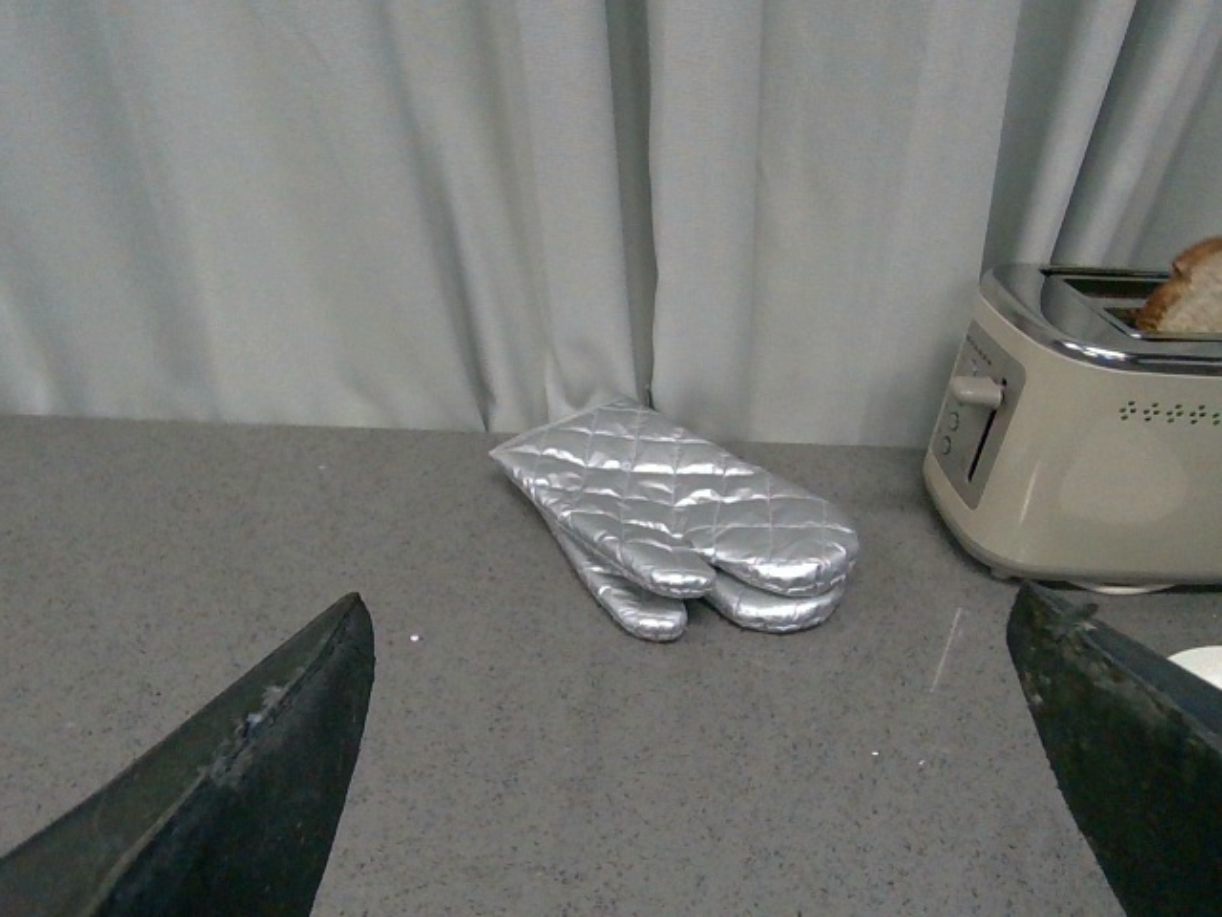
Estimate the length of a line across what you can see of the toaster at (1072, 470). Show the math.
Real size ≈ 22.5 cm
Endpoints: (1072, 268), (1072, 581)
Apparent size = 581 - 268 = 313 px
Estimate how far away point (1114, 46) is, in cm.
51.2
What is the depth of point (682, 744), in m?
0.415
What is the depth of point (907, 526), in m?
0.597
